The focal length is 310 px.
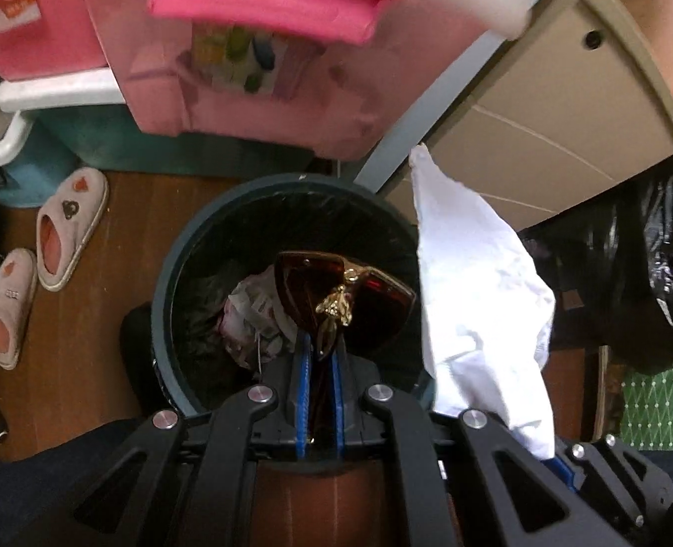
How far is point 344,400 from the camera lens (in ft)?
0.266

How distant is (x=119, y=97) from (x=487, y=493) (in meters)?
0.405

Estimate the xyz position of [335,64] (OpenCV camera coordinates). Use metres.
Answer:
(0.001, -0.126, 0.155)

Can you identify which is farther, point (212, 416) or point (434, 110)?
point (434, 110)

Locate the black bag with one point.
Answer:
[669,257]

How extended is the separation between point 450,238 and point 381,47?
0.115 m

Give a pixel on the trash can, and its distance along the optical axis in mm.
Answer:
[241,252], 347 mm

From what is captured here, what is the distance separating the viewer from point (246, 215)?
0.923 feet

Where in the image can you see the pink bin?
(266, 53)

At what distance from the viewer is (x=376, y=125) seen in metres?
0.216

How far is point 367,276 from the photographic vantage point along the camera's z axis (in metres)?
0.113

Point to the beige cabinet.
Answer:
(564, 98)

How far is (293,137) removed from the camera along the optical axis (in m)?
0.239

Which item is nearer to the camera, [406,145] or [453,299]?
[453,299]

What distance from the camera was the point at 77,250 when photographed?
0.426 meters

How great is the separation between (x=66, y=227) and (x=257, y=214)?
425mm

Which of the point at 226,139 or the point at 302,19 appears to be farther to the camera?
the point at 226,139

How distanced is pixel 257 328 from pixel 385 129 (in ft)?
1.139

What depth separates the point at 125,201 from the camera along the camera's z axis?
0.495 m

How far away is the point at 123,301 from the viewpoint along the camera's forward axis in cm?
46.1

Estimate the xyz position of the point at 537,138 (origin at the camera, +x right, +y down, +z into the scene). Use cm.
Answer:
(25.1, -16.1, 29.2)
